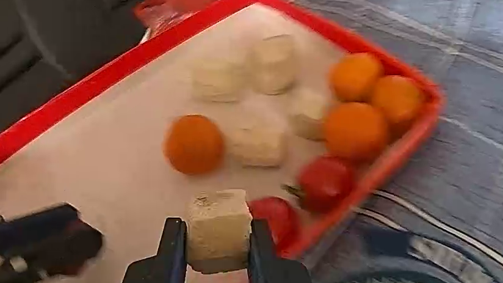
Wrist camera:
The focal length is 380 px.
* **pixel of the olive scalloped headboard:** not in view
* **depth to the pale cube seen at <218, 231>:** 116 mm
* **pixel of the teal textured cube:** not in this picture
